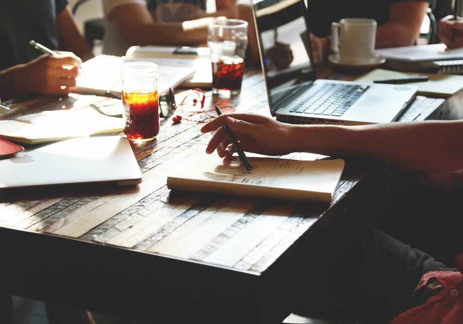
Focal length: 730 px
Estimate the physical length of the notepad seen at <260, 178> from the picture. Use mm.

204mm

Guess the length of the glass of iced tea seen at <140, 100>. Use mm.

109mm

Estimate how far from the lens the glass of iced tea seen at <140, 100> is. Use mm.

1024mm

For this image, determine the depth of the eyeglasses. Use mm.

1131mm

